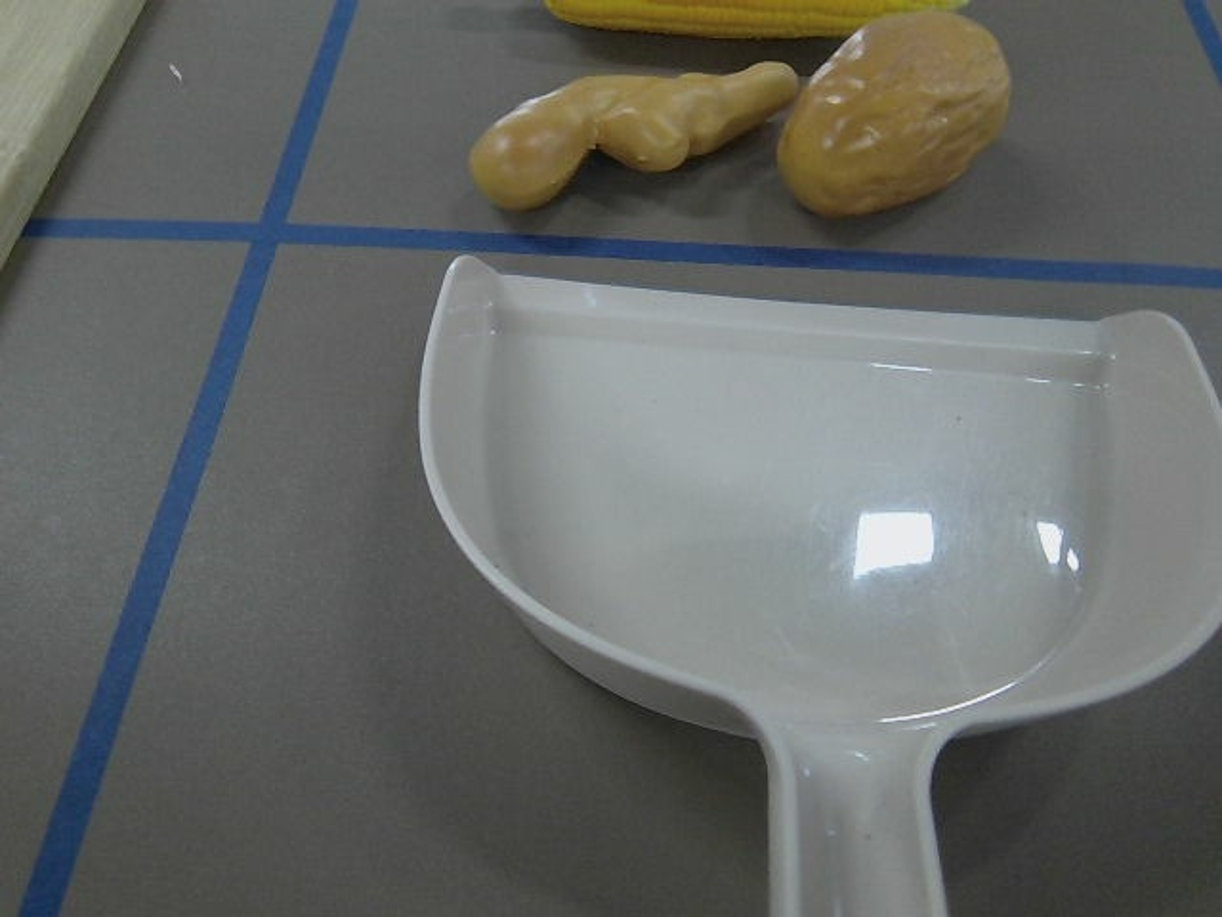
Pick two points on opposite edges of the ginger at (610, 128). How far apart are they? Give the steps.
Actual span ≈ 13.3 cm
Edge pixels: (469, 168), (795, 76)
Span in pixels = √((795 − 469)² + (168 − 76)²) = 339 px
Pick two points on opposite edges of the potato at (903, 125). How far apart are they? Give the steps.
Actual span ≈ 6.4 cm
Edge pixels: (832, 54), (955, 177)
Span in pixels = √((955 − 832)² + (177 − 54)²) = 174 px
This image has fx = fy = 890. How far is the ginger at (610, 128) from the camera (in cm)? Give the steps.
Depth = focal length × actual span ÷ span in pixels = 890 × 13.3 ÷ 339 = 34.9 cm
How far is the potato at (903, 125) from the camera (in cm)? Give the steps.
Depth = focal length × actual span ÷ span in pixels = 890 × 6.4 ÷ 174 = 32.7 cm
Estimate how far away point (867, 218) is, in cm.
34.3
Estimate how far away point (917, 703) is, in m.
0.247
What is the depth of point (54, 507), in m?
0.278
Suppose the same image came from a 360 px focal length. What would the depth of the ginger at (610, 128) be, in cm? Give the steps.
Depth = focal length × actual span ÷ span in pixels = 360 × 13.3 ÷ 339 = 14.1 cm
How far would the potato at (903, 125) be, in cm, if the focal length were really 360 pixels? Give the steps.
Depth = focal length × actual span ÷ span in pixels = 360 × 6.4 ÷ 174 = 13.2 cm
